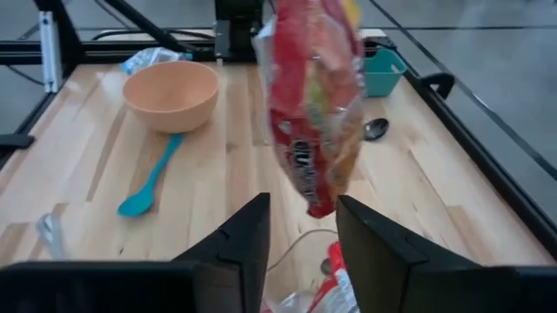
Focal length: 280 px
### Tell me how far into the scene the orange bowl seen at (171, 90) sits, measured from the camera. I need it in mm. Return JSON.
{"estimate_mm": 508}

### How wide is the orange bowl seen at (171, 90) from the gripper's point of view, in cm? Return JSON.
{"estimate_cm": 14.4}

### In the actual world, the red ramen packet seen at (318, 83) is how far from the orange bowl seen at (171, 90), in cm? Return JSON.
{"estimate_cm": 47.0}

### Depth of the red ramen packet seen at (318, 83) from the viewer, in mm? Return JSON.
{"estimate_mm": 96}

